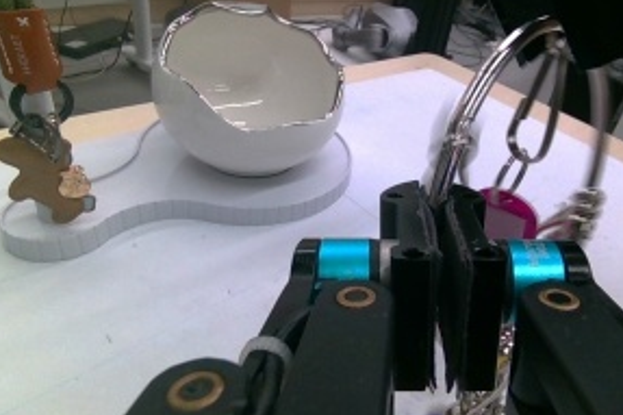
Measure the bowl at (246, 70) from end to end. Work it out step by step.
Actual size ≈ 12.8 cm
Opposite edges: (153, 89), (341, 89)
Size in the image = 341 - 153 = 188 px
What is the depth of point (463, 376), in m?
0.086
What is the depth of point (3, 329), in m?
0.233
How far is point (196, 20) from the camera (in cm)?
33.3
